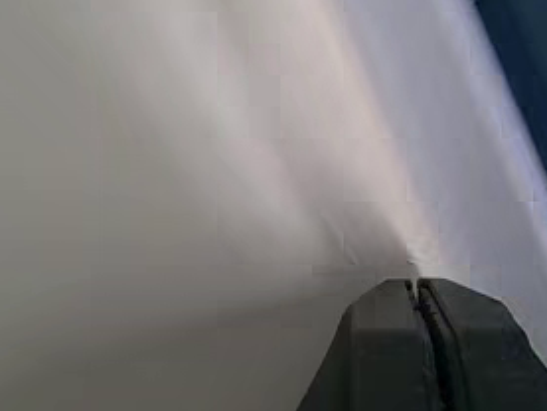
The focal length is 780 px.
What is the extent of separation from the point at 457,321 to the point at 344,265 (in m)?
0.022

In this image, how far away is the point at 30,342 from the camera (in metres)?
0.082

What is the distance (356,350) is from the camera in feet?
0.245

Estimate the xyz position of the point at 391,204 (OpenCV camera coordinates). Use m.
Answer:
(0.016, 0.000, 0.102)

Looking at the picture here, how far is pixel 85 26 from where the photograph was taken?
9.2 centimetres

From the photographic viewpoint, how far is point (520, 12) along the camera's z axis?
0.342 feet

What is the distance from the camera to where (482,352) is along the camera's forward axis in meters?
0.072

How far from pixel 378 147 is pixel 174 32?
29 millimetres

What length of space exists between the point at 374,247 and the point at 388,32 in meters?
0.029

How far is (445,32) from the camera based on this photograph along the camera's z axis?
0.101 metres

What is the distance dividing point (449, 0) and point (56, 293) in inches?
2.39

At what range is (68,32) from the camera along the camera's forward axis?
9.1cm

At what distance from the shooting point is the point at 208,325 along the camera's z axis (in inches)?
3.56

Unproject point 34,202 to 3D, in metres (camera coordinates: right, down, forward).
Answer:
(-0.025, 0.000, 0.085)

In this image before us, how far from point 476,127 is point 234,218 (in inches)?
1.35

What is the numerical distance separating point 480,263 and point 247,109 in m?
0.036

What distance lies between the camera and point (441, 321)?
7.9 centimetres

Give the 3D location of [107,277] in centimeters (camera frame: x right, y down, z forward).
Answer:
(-1.8, 0.8, 8.7)
